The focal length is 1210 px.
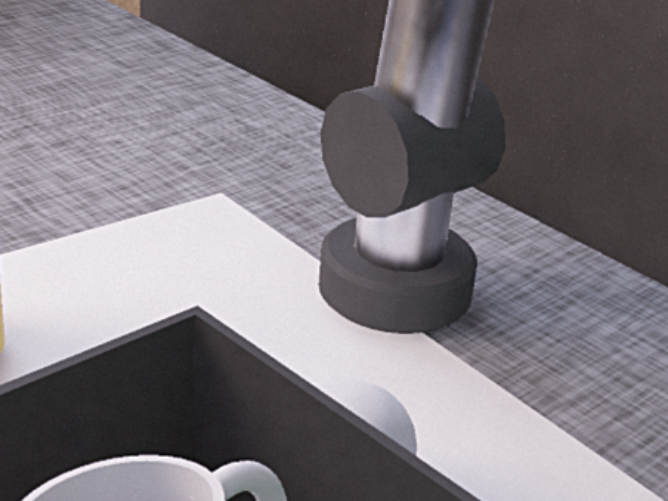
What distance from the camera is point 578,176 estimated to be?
3.396 ft

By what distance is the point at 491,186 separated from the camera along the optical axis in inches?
43.86

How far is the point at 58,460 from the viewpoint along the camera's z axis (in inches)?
20.43

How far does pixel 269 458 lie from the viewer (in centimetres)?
53.2

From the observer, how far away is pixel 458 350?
748mm

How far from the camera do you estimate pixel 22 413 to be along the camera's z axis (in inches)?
19.43

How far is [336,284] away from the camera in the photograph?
75.8 centimetres

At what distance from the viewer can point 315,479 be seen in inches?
20.13
